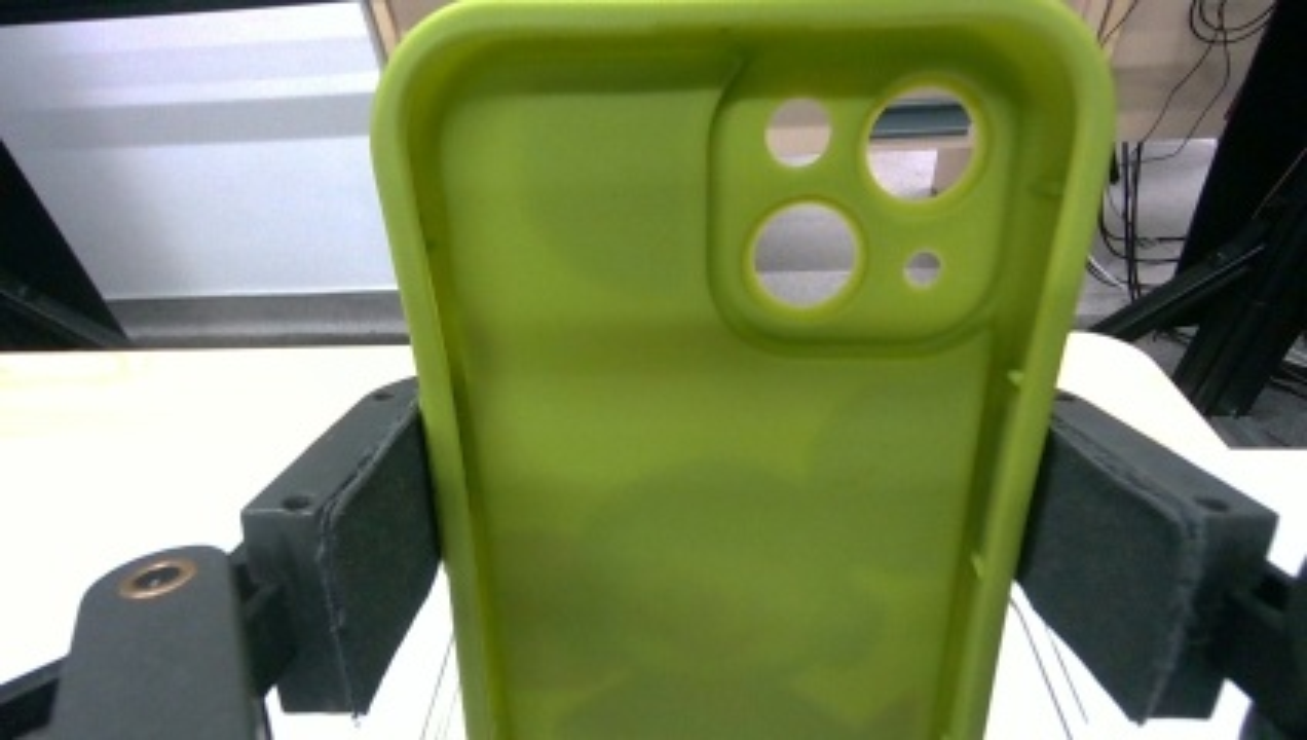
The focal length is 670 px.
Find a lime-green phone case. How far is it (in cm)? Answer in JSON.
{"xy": [725, 433], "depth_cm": 8.2}
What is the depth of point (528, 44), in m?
0.067
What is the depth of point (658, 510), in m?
0.086
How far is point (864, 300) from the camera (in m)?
0.077
